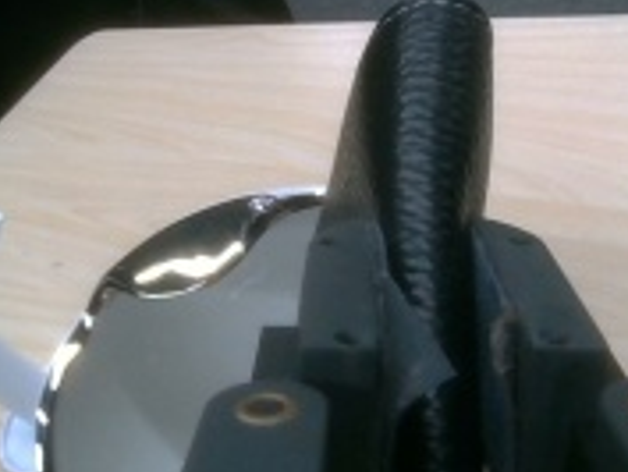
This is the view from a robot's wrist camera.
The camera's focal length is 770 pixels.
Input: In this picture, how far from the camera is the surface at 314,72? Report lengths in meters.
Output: 0.450m
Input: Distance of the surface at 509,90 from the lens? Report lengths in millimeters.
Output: 365mm
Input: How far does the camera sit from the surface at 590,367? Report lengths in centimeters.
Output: 7.4cm
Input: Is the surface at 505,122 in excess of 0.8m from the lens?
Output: No
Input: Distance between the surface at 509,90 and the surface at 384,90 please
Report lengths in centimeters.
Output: 23.8cm
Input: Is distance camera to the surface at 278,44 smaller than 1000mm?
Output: Yes
